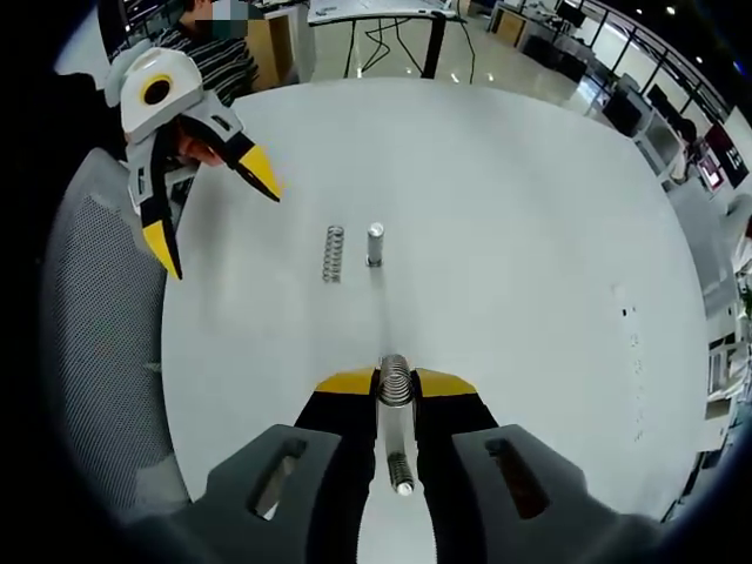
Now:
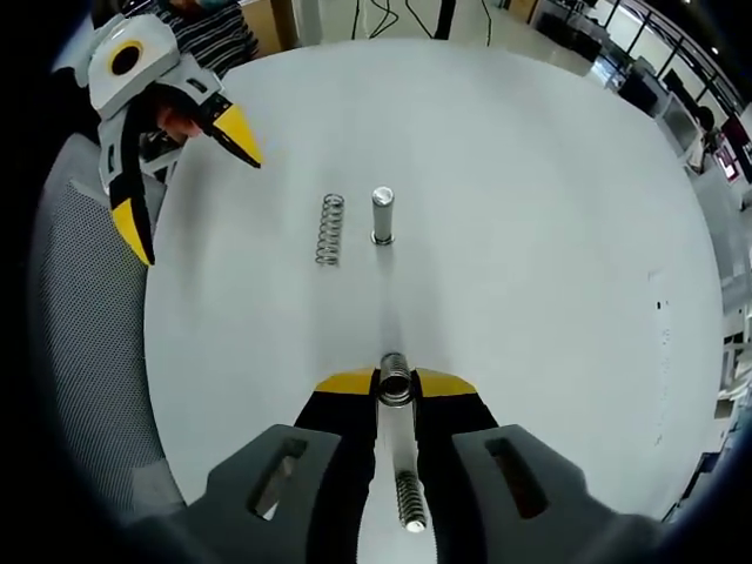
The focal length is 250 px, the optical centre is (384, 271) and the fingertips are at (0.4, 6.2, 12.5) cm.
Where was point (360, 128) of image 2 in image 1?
[356, 164]
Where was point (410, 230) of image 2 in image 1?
[401, 252]
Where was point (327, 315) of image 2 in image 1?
[329, 326]
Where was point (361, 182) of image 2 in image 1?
[357, 214]
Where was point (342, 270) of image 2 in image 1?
[343, 286]
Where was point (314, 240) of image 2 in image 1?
[319, 262]
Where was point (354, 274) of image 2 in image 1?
[352, 290]
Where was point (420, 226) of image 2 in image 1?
[406, 250]
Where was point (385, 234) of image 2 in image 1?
[377, 257]
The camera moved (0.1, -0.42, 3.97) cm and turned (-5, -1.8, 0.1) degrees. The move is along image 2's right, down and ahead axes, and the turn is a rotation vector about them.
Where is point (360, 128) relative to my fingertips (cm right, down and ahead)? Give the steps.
Same point in image 1: (356, 164)
Lens distortion: too large to triangulate
Estimated depth ≈ 22.6 cm
Right of the camera ≈ -2.5 cm
Down from the camera ≈ -14.7 cm
Offset = (right, down, depth) − fingertips = (-2.5, -14.7, 22.6) − (0.4, 6.2, 12.5) = (-2.9, -20.9, 10.1) cm
Between the fingers? no
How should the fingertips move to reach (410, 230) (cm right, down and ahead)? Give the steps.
Same point in image 1: (401, 252)
Lens distortion: small
Without the rotation = (401, 252) rotated by (5, 1.8, -0.1) degrees = (409, 230)
Shift in x = 409 − 410 = -1 px, too small to triangulate
Estimated depth ≈ 19.0 cm
Right of the camera = (x − centre x) × depth ÷ focal length = (410 − 384) × 19.0 ÷ 250 = 2.0 cm
Down from the camera = (y − centre y) × depth ÷ focal length = (230 − 271) × 19.0 ÷ 250 = -3.1 cm
Offset = (right, down, depth) − fingertips = (2.0, -3.1, 19.0) − (0.4, 6.2, 12.5) = (1.6, -9.3, 6.5) cm
Between the fingers? no
